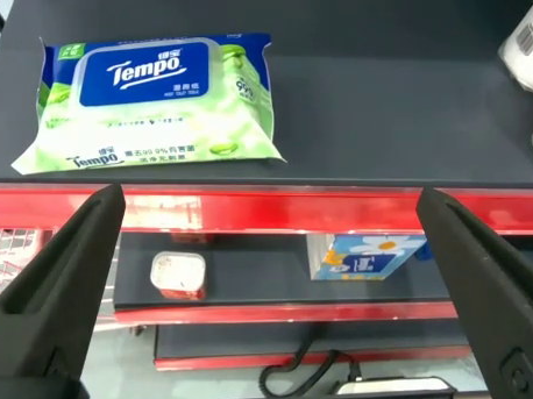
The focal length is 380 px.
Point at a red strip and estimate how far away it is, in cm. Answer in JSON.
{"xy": [257, 209], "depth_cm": 32.4}
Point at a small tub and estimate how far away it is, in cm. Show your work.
Position in the image: (178, 271)
Endpoints: (150, 275), (205, 275)
Size in the image = 205 - 150 = 55 px
True size ≈ 9.6 cm
Depth = focal length * true size / size in the image = 380 * 9.6 / 55 = 66.3 cm
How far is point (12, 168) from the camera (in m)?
0.311
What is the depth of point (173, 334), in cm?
115.4
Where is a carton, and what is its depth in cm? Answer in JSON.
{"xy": [356, 253], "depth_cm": 61.3}
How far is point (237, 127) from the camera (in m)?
0.282
